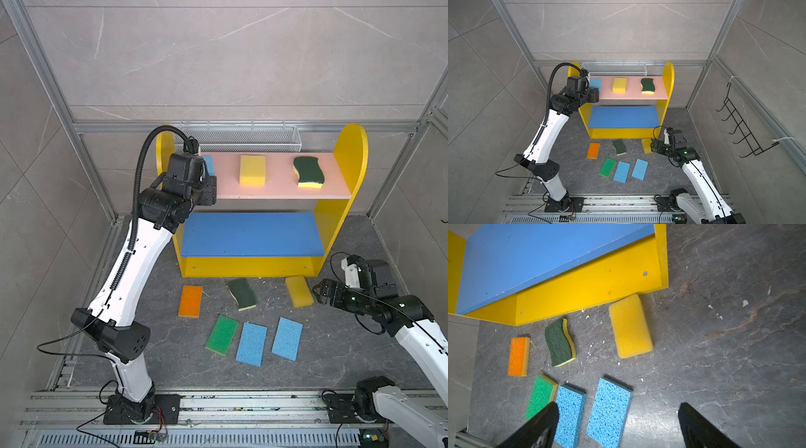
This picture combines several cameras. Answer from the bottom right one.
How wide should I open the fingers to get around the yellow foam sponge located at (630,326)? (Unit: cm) Approximately 7.2 centimeters.
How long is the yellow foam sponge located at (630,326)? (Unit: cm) Roughly 11.4 centimeters.
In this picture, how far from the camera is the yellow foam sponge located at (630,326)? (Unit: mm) Its depth is about 256 millimeters.
